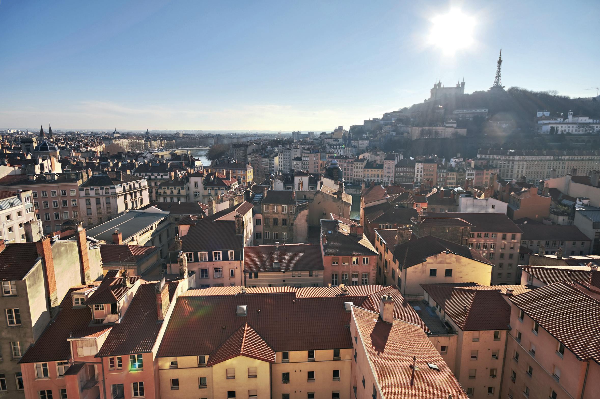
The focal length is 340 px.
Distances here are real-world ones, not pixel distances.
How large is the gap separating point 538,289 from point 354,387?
12823mm

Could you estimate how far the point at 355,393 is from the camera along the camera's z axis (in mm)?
19875

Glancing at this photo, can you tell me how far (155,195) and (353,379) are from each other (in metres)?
62.1

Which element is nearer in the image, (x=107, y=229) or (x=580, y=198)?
(x=107, y=229)

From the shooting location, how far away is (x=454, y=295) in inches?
990

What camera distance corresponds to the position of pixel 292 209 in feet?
147

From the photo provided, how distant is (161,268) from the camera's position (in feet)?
121

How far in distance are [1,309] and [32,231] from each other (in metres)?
7.18

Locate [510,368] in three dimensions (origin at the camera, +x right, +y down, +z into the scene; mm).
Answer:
(13472, 10808, 21938)

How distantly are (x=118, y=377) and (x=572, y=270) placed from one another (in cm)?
3108

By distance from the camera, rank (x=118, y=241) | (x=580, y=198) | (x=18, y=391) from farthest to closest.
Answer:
1. (x=580, y=198)
2. (x=118, y=241)
3. (x=18, y=391)

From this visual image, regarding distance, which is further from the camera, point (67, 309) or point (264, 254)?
point (264, 254)

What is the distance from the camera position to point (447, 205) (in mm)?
60906

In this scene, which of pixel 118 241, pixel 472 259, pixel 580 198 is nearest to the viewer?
pixel 472 259

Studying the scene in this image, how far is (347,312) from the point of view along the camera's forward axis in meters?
21.8

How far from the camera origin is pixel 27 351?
60.9 ft

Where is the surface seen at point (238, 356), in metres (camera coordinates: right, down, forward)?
(-3.34, 8.50, 18.56)

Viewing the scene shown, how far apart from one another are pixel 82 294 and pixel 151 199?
55145 mm

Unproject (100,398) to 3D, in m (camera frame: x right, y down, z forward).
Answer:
(-11.14, 11.15, 19.16)

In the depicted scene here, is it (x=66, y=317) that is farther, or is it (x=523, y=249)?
(x=523, y=249)

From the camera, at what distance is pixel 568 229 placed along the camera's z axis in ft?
161

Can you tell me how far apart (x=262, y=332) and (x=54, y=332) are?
11.8 metres

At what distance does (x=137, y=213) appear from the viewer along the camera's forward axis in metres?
50.1
